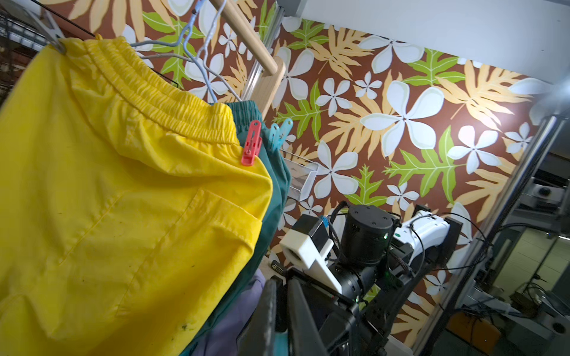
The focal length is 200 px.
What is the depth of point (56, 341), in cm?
19.2
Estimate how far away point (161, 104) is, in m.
0.237
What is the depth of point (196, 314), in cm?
17.6
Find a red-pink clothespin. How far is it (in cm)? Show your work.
Pixel: (251, 143)
Edge pixels: (247, 166), (258, 121)
Size in the image = sqrt((258 - 247)^2 + (166 - 121)^2) = 46 px
Real size ≈ 5.5 cm
Distance from the camera = focal length * real size / size in the image = 200 * 5.5 / 46 = 23.9 cm
